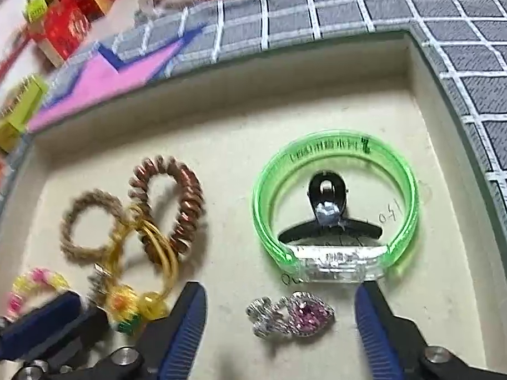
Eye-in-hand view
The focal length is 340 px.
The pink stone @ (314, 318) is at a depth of 13 cm.
